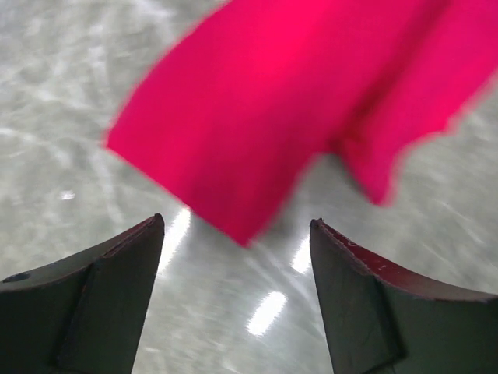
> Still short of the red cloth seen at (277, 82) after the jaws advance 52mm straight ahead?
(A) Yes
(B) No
A
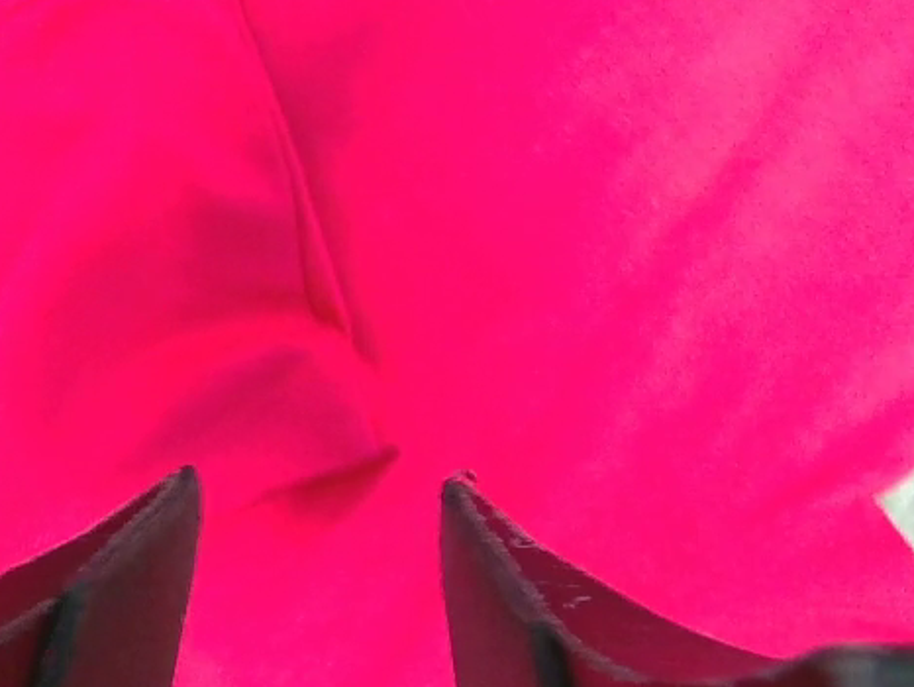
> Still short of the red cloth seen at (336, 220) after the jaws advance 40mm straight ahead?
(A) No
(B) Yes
B
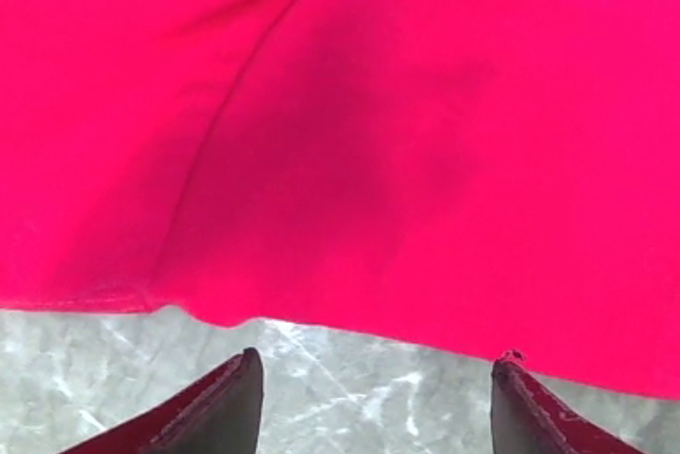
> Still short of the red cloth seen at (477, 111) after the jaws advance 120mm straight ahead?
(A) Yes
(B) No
B
